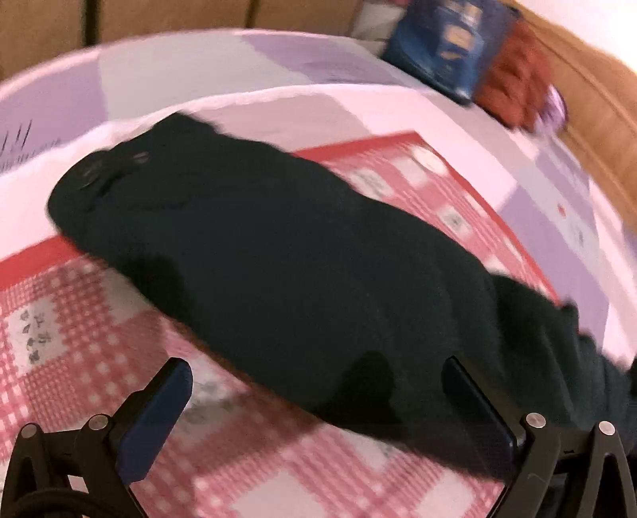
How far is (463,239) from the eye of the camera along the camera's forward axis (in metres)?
0.21

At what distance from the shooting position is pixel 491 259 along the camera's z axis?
0.693 feet

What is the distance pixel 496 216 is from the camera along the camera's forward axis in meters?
0.25

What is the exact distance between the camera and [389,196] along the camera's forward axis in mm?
208

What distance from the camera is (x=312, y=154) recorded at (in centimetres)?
20.9

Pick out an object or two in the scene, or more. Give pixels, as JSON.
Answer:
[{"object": "red checked cloth", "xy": [79, 318]}]
